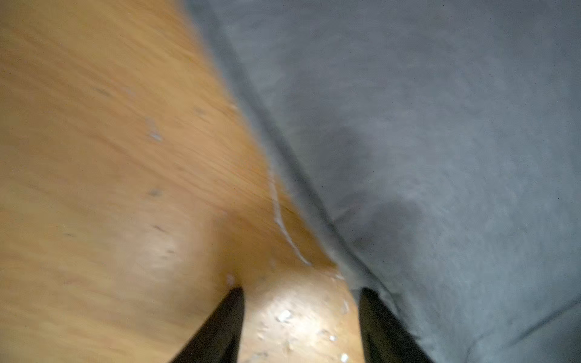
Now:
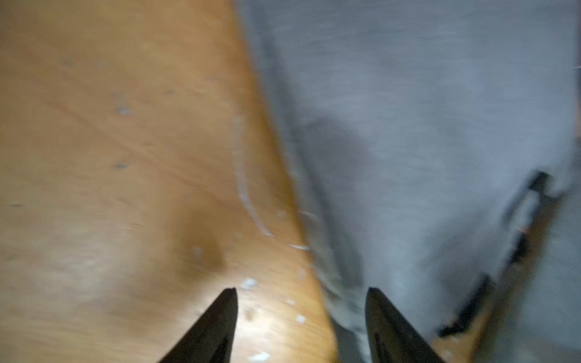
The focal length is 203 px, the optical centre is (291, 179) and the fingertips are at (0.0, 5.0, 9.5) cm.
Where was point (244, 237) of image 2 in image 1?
[280, 265]
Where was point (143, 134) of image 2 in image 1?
[174, 159]
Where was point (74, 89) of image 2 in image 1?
[110, 119]
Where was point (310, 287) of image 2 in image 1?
[353, 321]
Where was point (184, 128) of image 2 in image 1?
[215, 149]
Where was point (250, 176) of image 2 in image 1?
[285, 199]
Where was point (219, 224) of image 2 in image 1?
[252, 250]
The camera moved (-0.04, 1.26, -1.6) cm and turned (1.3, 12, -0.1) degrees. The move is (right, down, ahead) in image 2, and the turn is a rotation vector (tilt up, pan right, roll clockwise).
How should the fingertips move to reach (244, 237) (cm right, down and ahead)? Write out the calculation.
Same point in image 1: (280, 265)
Lens distortion: small
Without the rotation = (280, 265) rotated by (-1.3, -12, 0.1) degrees = (236, 274)
Shift in y = 274 - 237 = 37 px
Pixels from centre = 274 - 179 = 95 px
Depth = (focal length × move down - pixels from centre × move ahead) / shift = (203 × 1.26 - 95 × (-1.6)) / 37 = (255.78 - (-152)) / 37 = 407.78 / 37 = 11.0 cm
Right of the camera ≈ -2.5 cm
Down from the camera ≈ 2.9 cm
Offset = (right, down, depth) - fingertips = (-2.5, 2.9, 11.0) - (0.0, 5.0, 9.5) = (-2.5, -2.1, 1.5) cm
Between the fingers? no
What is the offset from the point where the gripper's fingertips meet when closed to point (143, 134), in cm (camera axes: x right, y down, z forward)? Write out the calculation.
Same point in image 1: (174, 159)
Lens distortion: small
Without the rotation = (174, 159) rotated by (-1.3, -12, 0.1) degrees = (109, 160)
Shift in x = 109 - 143 = -34 px
Pixels from centre = 109 - 291 = -182 px
Depth = (focal length × move right - pixels from centre × move ahead) / shift = (203 × (-0.04) - (-182) × (-1.6)) / (-34) = (-8.12 - 291.2) / (-34) = -299.32 / (-34) = 8.8 cm
Right of the camera = (x - centre x) × depth / focal length = (143 - 291) × 8.8 / 203 = -6.4 cm
Down from the camera = (y - centre y) × depth / focal length = (134 - 179) × 8.8 / 203 = -2.0 cm
Offset = (right, down, depth) - fingertips = (-6.4, -2.0, 8.8) - (0.0, 5.0, 9.5) = (-6.4, -7.0, -0.7) cm
Between the fingers? no
